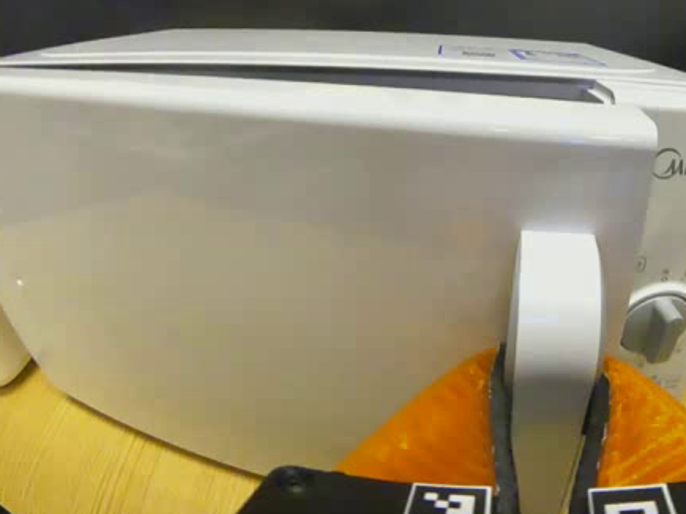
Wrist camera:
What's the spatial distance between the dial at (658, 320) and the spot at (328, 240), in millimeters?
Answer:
Close to 142 millimeters.
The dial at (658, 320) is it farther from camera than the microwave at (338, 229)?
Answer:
yep
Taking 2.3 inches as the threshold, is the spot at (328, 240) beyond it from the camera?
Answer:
yep
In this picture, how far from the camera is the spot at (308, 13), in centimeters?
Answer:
54.0 centimeters, roughly.
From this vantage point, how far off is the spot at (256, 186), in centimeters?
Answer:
Its depth is about 13.0 centimeters.
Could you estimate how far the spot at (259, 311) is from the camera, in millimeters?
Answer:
I'd estimate 155 millimeters.
